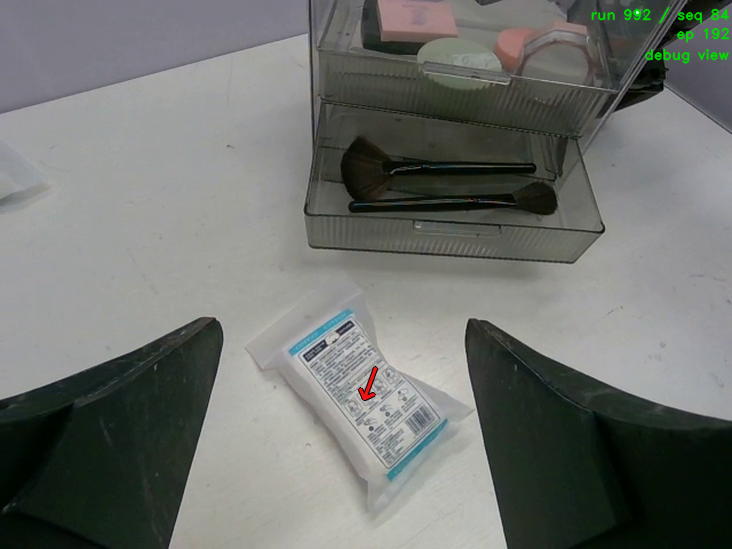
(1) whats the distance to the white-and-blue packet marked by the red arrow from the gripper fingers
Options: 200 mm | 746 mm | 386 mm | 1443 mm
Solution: 200 mm
